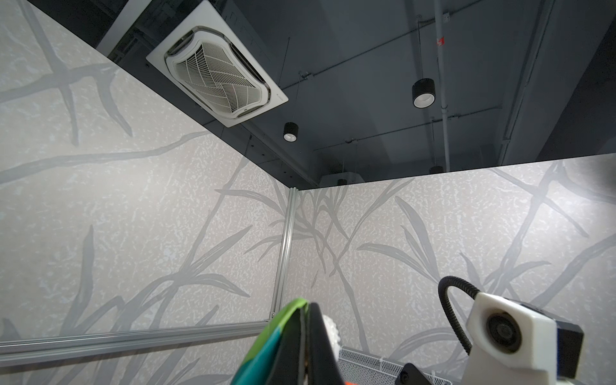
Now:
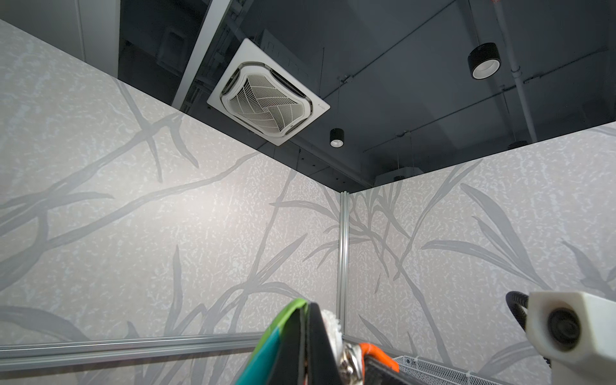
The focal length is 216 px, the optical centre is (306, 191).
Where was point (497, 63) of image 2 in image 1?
[432, 97]
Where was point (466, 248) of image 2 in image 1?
[393, 252]
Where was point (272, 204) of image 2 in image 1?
[218, 191]
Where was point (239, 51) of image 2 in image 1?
[195, 11]
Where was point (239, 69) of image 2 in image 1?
[192, 32]
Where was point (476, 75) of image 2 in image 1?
[416, 103]
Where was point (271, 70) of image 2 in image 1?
[231, 44]
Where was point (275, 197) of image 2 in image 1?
[222, 184]
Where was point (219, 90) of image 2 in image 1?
[164, 49]
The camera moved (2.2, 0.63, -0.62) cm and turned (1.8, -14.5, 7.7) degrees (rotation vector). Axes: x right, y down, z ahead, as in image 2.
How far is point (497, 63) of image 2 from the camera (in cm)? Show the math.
Match in image 1: (432, 97)
Lens distortion: small, but non-square pixels can throw off triangulation
Estimated depth ≈ 152.1 cm
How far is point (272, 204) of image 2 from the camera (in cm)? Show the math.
Match in image 1: (218, 191)
Lens distortion: small
Corrected for the turn = (218, 191) rotated by (-1.8, 14.5, -7.7) degrees = (278, 205)
Parallax in x = 278 - 272 = 6 px, too small to triangulate
Estimated depth ≈ 78.9 cm
